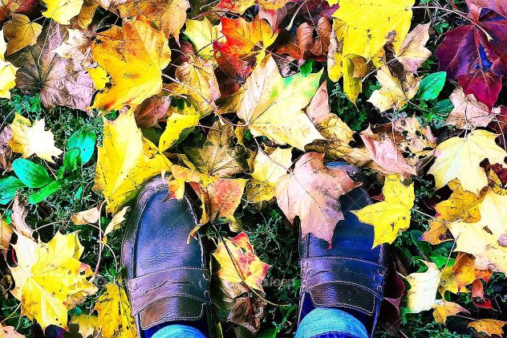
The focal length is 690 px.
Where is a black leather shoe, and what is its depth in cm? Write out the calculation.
Position in the image: (344, 264)
Edges: (340, 309), (350, 167)
Size in the image = √((350 - 340)² + (309 - 167)²) = 142 px
Real size ≈ 17.8 cm
Distance from the camera = focal length × real size / size in the image = 690 × 17.8 / 142 = 86.5 cm
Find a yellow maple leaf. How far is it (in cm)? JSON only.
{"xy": [372, 4], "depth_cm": 78.5}
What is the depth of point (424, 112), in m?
0.875
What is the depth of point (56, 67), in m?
0.892
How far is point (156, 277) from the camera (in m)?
0.873
